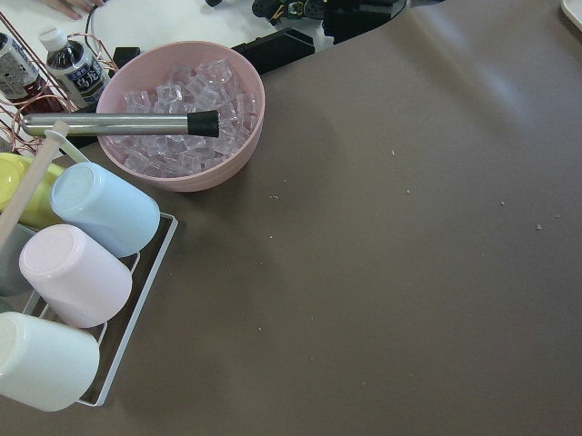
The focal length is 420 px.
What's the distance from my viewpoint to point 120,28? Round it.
80 cm.
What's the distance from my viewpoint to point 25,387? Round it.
34 cm.
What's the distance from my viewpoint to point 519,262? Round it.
49 cm.
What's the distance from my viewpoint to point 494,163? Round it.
54 cm.
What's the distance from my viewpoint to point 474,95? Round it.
59 cm.
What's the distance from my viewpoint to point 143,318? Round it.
50 cm.
